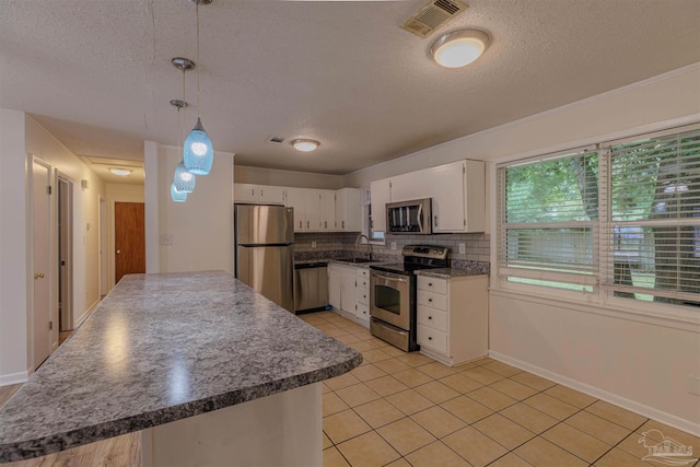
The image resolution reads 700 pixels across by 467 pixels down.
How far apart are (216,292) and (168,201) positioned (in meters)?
2.36

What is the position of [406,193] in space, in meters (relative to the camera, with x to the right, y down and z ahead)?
(0.69, -0.50, 3.94)

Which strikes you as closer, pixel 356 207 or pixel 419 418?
pixel 419 418

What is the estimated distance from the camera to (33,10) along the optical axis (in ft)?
5.00

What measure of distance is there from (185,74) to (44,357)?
332 centimetres

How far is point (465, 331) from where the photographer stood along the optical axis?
3170mm

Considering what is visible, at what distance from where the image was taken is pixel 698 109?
6.68 feet

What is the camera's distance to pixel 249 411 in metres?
1.00

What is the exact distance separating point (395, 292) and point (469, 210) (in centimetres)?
122

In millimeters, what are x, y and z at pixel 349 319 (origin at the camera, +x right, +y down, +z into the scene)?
(-8, 1280, 4734)

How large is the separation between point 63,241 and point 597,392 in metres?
6.08

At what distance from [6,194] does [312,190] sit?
11.3ft

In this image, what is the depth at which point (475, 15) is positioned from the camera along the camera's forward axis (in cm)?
160

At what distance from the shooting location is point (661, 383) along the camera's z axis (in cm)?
218

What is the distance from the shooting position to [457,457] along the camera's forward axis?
187cm

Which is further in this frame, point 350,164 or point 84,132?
point 350,164

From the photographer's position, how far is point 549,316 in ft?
9.16

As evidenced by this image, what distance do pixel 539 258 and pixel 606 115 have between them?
4.12 feet

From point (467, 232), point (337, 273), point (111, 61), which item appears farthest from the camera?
point (337, 273)

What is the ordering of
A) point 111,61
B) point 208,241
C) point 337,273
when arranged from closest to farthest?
point 111,61 < point 208,241 < point 337,273

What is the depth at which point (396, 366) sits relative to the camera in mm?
3100

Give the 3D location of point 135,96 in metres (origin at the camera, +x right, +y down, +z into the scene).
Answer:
(-1.67, -1.06, 2.48)

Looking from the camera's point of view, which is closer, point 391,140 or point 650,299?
point 650,299
